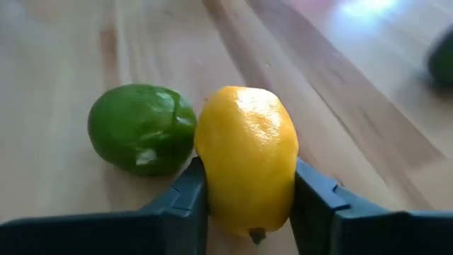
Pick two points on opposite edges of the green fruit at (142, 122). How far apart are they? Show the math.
Physical size ≈ 4.6 cm
Edge pixels: (142, 84), (142, 175)
Size in the image = 175 - 84 = 91 px
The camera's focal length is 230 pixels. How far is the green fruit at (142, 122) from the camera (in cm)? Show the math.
Depth = focal length × physical size / size in the image = 230 × 4.6 / 91 = 11.6 cm
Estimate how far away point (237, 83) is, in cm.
17.0
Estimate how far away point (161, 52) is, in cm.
19.3
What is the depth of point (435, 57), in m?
0.15
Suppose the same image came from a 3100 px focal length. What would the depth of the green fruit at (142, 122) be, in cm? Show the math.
Depth = focal length × physical size / size in the image = 3100 × 4.6 / 91 = 156.7 cm
